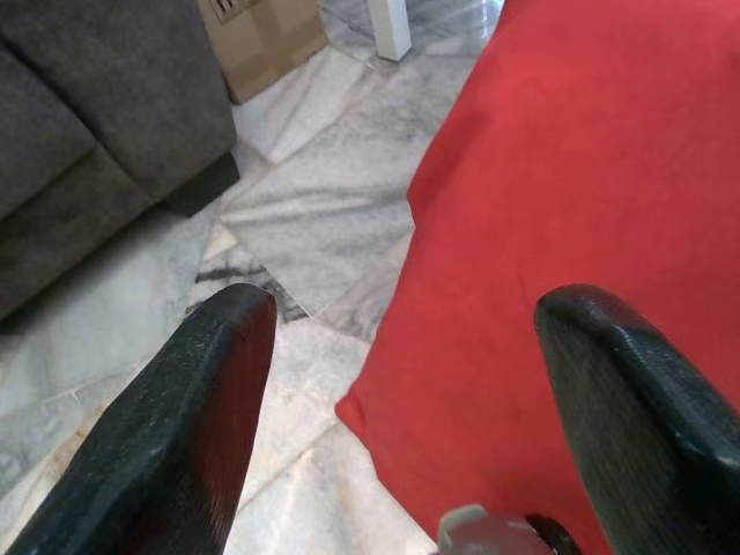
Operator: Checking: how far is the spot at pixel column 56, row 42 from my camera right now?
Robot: approximately 50.4 cm
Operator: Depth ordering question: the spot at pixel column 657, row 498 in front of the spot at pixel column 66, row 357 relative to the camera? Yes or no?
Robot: yes
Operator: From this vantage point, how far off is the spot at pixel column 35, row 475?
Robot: approximately 62.4 cm
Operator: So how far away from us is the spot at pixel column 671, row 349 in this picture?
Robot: approximately 6.9 cm
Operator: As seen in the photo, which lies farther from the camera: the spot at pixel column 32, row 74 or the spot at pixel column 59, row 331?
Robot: the spot at pixel column 59, row 331
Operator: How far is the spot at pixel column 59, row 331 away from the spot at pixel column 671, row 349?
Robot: approximately 86.4 cm
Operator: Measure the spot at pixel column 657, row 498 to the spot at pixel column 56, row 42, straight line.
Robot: approximately 64.6 cm
